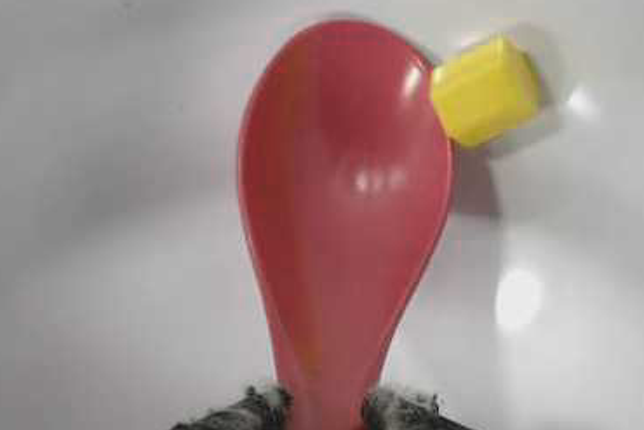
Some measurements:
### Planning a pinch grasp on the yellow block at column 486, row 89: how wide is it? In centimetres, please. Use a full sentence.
The yellow block at column 486, row 89 has a width of 1.7 cm.

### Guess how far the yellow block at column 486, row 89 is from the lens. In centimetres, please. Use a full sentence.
The yellow block at column 486, row 89 lies at roughly 18.4 cm from the camera.

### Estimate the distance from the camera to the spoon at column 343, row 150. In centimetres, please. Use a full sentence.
The estimated depth of the spoon at column 343, row 150 from the camera is 18.8 cm.

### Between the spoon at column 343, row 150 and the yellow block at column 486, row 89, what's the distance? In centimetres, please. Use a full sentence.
Measured point to point, the spoon at column 343, row 150 and the yellow block at column 486, row 89 are 2.5 cm apart.

